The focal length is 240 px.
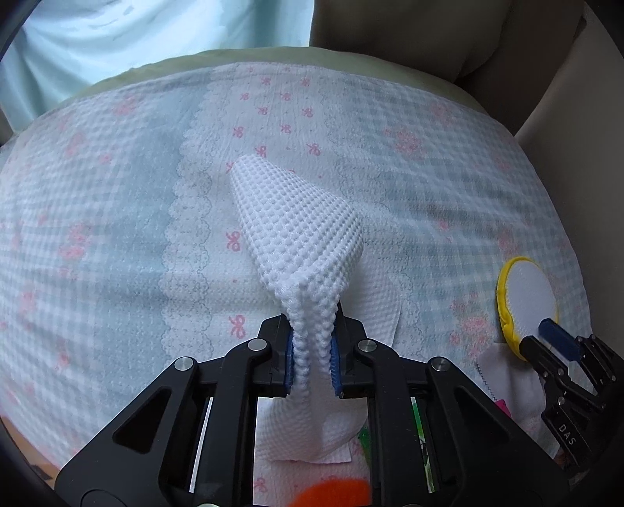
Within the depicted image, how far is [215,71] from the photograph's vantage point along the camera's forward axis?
0.252 meters

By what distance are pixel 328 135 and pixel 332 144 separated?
0.043 ft

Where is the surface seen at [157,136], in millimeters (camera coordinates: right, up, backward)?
(-164, 109, -199)

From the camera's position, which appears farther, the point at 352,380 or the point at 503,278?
the point at 503,278

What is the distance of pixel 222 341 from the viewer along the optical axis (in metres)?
0.137

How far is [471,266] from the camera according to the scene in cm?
18.0

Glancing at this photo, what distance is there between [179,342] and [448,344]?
0.194 m

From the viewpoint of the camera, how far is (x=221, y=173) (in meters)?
0.186

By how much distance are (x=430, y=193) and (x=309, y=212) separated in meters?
0.151

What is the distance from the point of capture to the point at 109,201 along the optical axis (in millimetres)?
164

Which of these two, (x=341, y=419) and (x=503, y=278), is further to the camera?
(x=503, y=278)

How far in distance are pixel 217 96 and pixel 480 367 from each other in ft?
1.262

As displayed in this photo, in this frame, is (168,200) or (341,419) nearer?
(341,419)

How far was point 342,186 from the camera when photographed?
0.638 ft

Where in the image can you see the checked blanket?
(98, 234)

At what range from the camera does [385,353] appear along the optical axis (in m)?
0.074

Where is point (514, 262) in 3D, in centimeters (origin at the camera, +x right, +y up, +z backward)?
(20.7, -2.3, -18.0)

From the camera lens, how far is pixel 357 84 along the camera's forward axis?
0.881 feet

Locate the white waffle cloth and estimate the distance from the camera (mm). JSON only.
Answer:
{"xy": [300, 230], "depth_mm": 100}
